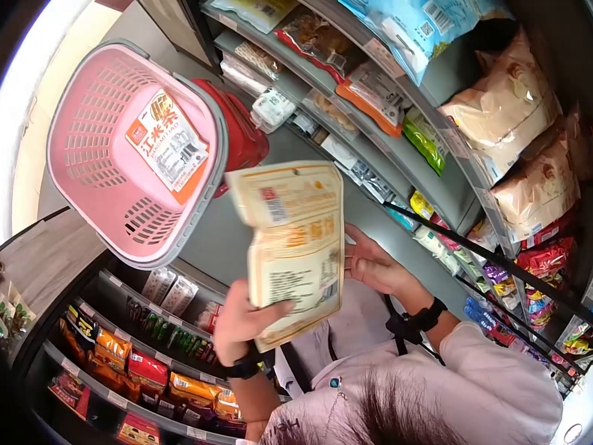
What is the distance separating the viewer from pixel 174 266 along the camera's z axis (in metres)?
0.949

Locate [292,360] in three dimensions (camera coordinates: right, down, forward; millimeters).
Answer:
(-17, 290, 420)

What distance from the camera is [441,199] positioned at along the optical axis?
0.532 metres

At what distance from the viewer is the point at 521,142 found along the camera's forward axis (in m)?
0.172

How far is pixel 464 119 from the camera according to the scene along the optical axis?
0.658 ft

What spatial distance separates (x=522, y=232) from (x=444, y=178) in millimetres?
291

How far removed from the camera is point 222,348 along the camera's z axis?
0.247 metres

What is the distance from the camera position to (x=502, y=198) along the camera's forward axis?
0.843 feet

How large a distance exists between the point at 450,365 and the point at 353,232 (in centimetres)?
24.4

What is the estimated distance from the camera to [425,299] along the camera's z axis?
28.7 centimetres

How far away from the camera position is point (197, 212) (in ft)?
1.034

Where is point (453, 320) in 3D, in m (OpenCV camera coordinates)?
(0.239, 0.157, 0.270)

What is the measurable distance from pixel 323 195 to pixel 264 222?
0.086m

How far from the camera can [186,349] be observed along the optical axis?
763 millimetres

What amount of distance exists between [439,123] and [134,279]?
1.277m

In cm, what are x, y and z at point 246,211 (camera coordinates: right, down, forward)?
(-4.9, -1.1, 21.9)

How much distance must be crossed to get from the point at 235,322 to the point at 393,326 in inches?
10.05

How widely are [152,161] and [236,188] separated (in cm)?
43.6
